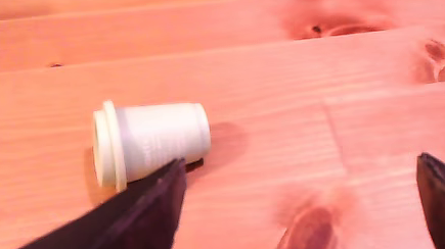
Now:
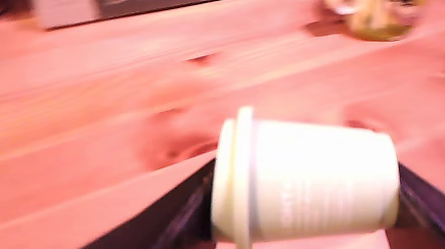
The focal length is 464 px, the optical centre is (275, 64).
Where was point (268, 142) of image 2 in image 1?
moved
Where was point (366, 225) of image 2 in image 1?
moved
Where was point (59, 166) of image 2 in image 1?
[207, 21]
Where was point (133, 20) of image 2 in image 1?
out of view
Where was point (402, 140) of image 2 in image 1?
out of view
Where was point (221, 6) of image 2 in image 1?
out of view
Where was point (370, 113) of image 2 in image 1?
out of view
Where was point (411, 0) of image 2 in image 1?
out of view
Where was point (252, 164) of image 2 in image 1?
moved
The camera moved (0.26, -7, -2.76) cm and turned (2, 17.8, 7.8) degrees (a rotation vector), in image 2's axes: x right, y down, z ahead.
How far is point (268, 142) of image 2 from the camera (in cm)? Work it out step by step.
Same point in image 1: it moved, so can't triangulate
Depth: about 10.8 cm
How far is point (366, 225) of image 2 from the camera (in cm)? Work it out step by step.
Same point in image 1: it moved, so can't triangulate
Depth: about 11.0 cm
